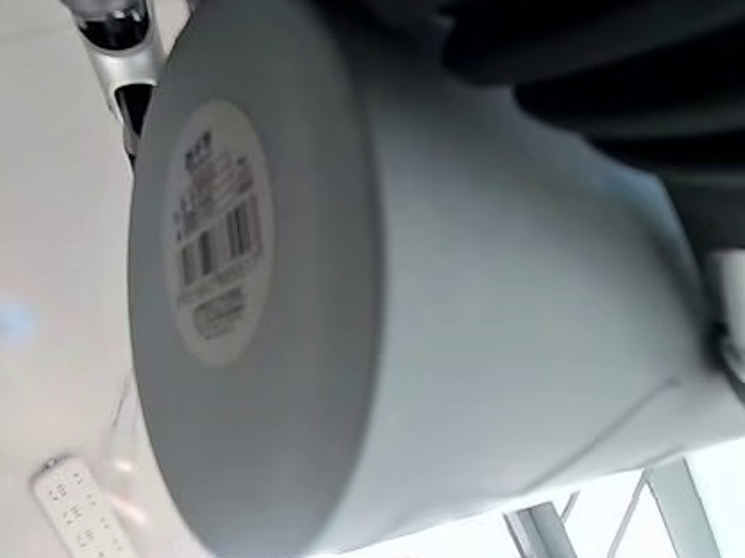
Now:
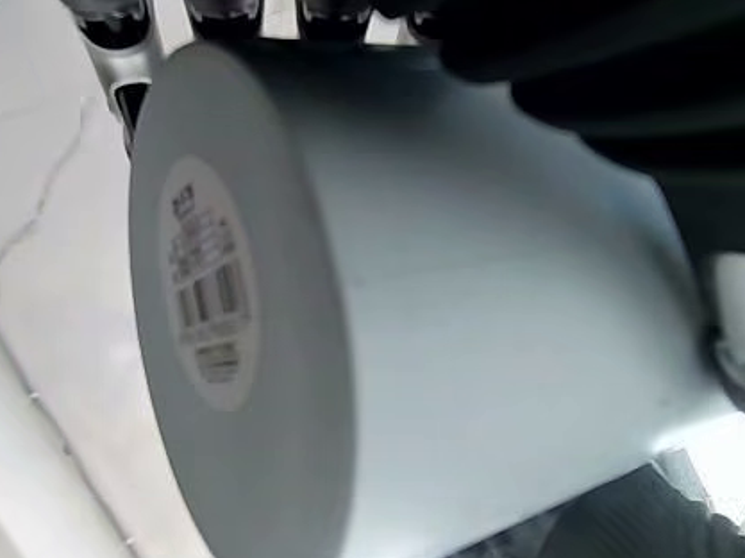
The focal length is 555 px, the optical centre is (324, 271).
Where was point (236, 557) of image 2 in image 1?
on the gripper
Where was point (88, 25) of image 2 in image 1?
on the gripper
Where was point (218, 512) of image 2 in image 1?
on the gripper
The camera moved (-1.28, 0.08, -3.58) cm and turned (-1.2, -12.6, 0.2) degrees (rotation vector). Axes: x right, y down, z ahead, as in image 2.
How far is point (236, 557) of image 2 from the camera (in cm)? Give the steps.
In image 1: it moves with the camera, so can't triangulate
Depth by eye ≈ 9.9 cm
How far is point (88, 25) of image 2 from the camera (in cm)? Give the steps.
In image 1: it moves with the camera, so can't triangulate
Depth by eye ≈ 10.7 cm
